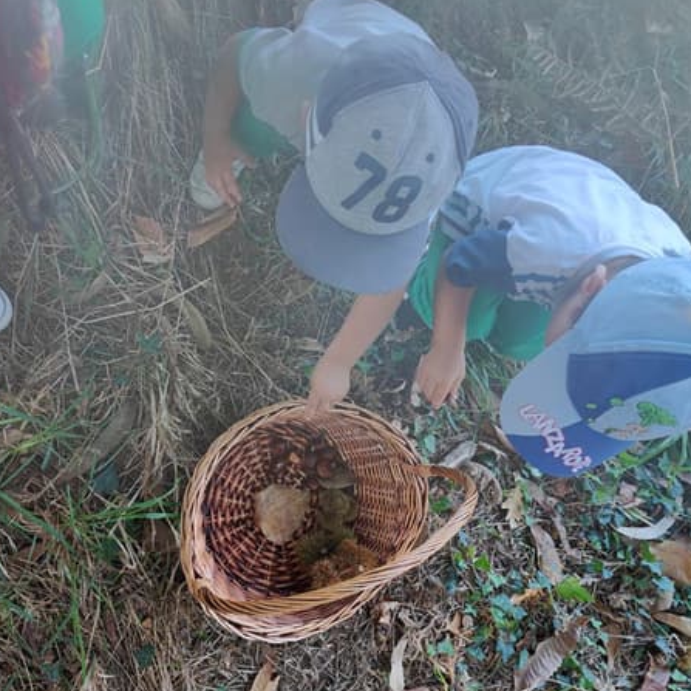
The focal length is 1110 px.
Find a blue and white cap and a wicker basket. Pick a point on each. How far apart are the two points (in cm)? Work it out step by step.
Blue and white cap: pixel (376, 161), depth ≈ 98.9 cm
Wicker basket: pixel (274, 569), depth ≈ 141.5 cm
Gap in the image plane ≈ 46.9 cm
Depth gap = 141.5 - 98.9 = 42.6 cm
Straight-line distance = sqrt(gap in the image plane^2 + depth gap^2) = sqrt(46.9^2 + 42.6^2) = 63.4 cm
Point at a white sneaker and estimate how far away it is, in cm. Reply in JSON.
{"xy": [204, 187], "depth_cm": 130.8}
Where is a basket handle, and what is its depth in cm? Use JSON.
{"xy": [382, 571], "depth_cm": 116.3}
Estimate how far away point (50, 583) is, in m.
1.26
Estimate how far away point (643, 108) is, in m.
1.54
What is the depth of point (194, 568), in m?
1.23
